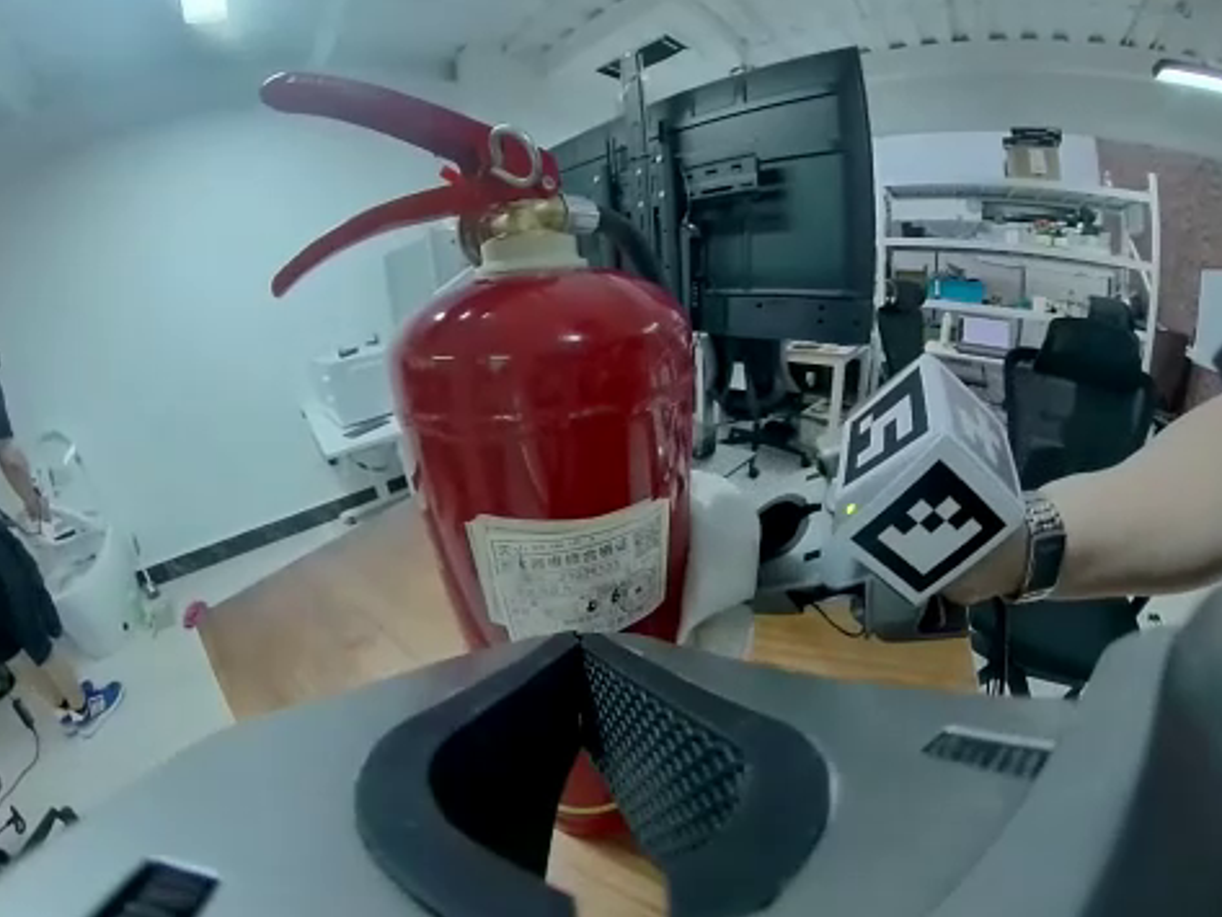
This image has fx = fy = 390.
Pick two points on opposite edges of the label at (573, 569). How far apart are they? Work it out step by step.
Physical size: about 7.2 cm
Edge pixels: (479, 579), (666, 561)
Size in the image = sqrt((666 - 479)^2 + (579 - 561)^2) = 188 px
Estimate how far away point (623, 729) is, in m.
0.081
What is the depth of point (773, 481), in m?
2.099
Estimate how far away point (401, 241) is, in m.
2.050
